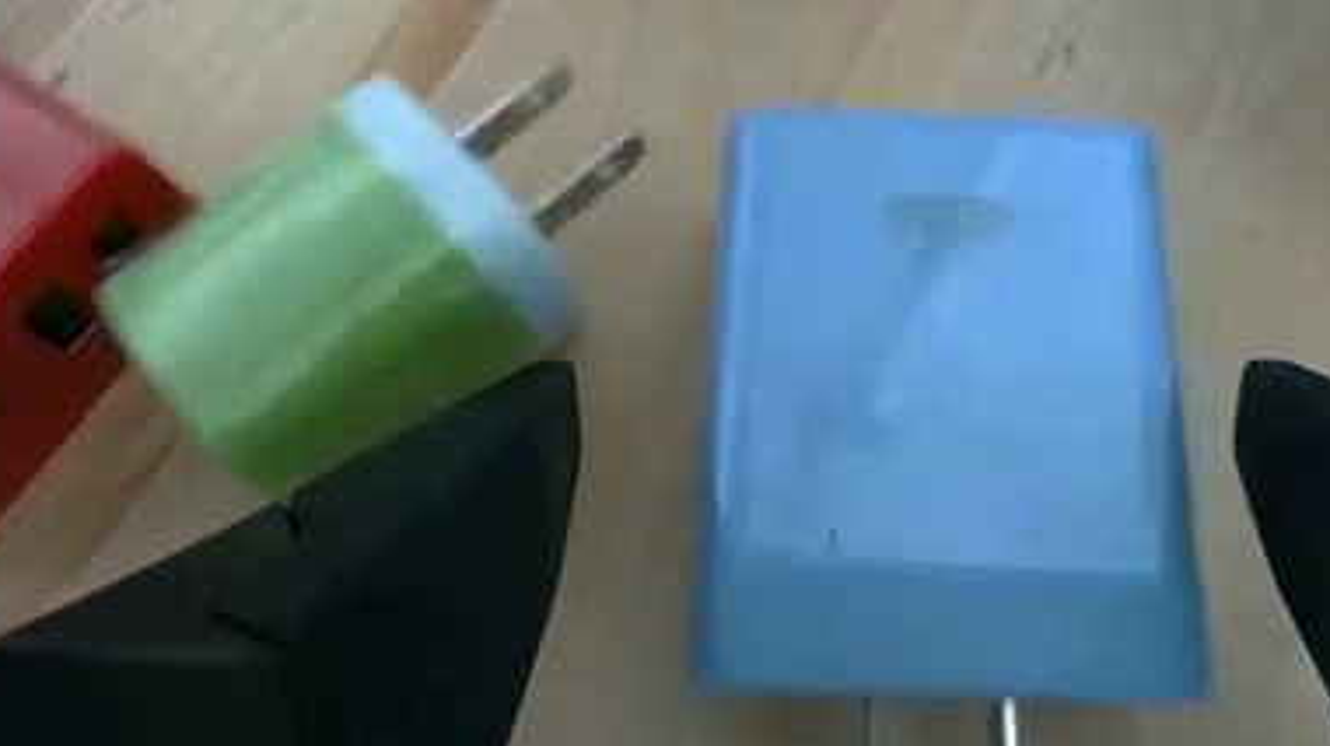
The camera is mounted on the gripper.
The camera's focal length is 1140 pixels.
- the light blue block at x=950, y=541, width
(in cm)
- 4 centimetres
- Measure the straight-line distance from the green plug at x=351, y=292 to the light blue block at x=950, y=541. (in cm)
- 6 centimetres
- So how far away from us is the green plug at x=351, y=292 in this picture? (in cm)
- 10 centimetres
